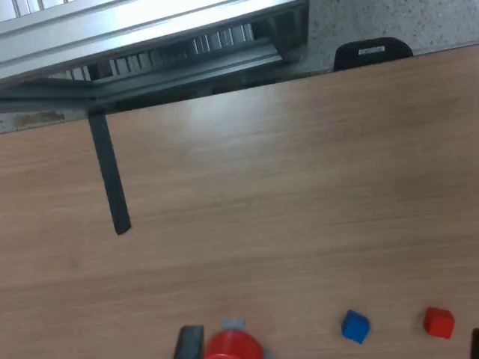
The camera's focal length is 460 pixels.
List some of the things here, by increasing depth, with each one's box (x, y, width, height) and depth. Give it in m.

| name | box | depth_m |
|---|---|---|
| metal frame | [0, 0, 308, 85] | 0.516 |
| red cube | [424, 307, 31, 32] | 0.544 |
| blue cube | [341, 310, 29, 34] | 0.557 |
| black strip | [88, 113, 43, 122] | 0.594 |
| black chair | [334, 37, 79, 35] | 0.863 |
| metal frame | [0, 40, 282, 72] | 0.942 |

